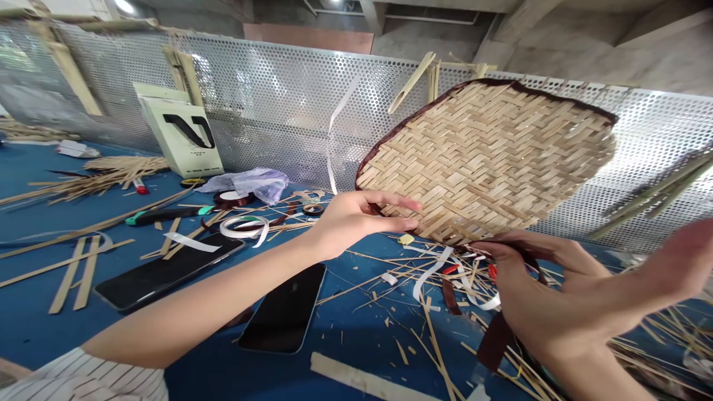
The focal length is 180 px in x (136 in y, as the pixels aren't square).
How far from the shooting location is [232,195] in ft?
1.659

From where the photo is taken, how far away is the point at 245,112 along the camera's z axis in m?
2.534

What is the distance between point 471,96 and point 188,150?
763mm

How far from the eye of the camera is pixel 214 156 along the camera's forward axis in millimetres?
624

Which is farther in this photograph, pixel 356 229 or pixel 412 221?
pixel 412 221

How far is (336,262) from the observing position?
347 mm

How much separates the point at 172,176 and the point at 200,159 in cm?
15.8

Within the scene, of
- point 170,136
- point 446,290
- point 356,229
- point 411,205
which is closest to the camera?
point 356,229

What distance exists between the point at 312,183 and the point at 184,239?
1.409ft

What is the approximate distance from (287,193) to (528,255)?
0.621 m

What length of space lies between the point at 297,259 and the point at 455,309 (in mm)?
307

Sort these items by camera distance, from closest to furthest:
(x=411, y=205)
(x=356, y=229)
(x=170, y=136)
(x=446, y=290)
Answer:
(x=356, y=229) → (x=411, y=205) → (x=446, y=290) → (x=170, y=136)

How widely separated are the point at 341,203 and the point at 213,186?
0.582m

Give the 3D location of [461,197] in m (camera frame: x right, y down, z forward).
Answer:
(0.100, -0.003, 0.172)

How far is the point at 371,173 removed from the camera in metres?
0.202

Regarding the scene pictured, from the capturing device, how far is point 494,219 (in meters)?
0.160

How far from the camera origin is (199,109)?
1.703ft

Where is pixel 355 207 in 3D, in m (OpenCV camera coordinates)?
(-0.004, 0.009, 0.167)

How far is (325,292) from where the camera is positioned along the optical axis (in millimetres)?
287

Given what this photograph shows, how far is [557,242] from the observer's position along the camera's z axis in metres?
0.127

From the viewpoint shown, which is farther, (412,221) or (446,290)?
(446,290)

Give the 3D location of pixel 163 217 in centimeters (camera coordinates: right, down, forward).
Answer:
(-44.5, 5.4, 39.9)
